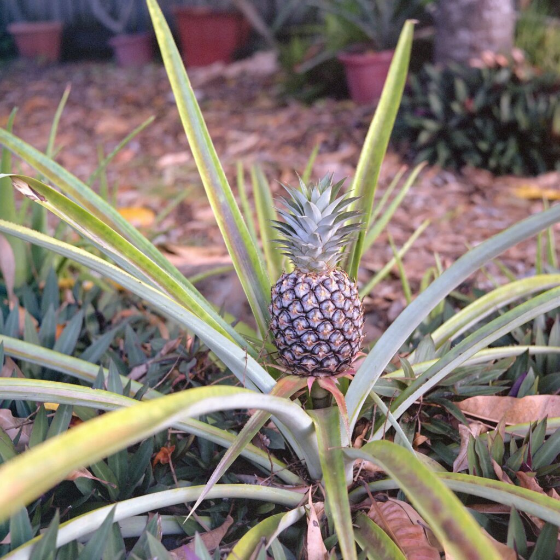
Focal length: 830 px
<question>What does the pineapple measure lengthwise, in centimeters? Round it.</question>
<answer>22 cm</answer>
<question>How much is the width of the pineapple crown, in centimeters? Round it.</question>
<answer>12 cm</answer>
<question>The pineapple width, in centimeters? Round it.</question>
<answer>10 cm</answer>
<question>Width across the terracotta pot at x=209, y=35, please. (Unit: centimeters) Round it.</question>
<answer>36 cm</answer>
